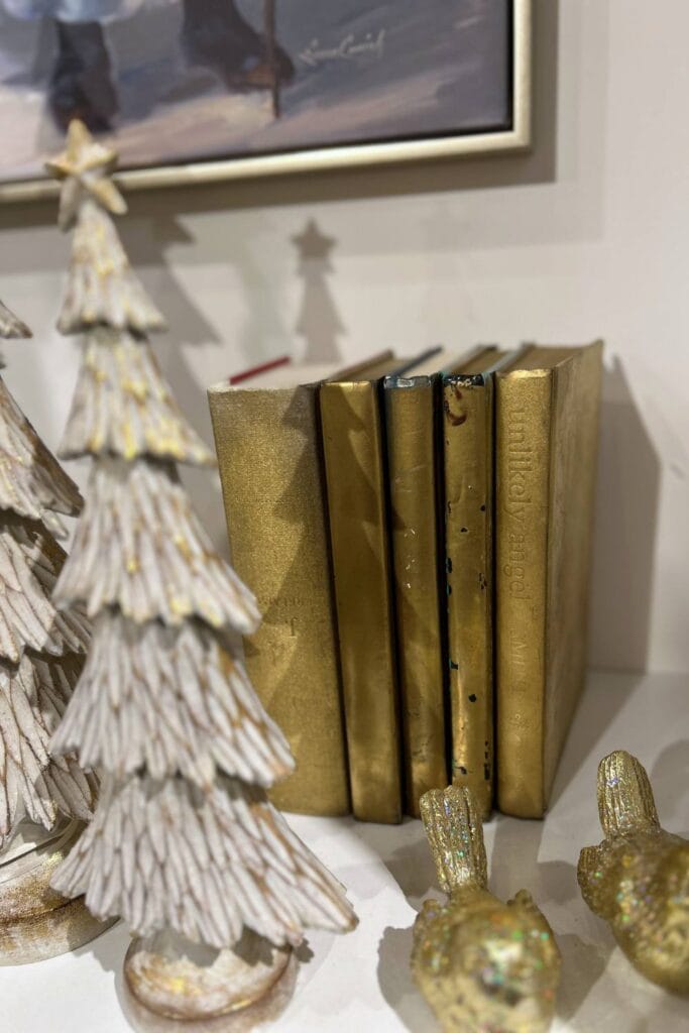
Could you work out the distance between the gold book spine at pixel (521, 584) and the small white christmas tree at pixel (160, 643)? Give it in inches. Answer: ~7.3 inches
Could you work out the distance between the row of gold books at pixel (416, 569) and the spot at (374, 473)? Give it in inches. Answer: ~2.0 inches
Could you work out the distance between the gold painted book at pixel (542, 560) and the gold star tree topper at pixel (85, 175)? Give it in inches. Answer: ~10.3 inches
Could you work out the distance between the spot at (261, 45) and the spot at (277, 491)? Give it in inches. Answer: ~9.8 inches
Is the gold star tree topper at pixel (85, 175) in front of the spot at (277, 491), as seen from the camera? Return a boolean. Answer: True
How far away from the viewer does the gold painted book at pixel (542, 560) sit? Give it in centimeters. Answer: ~50.4 centimeters
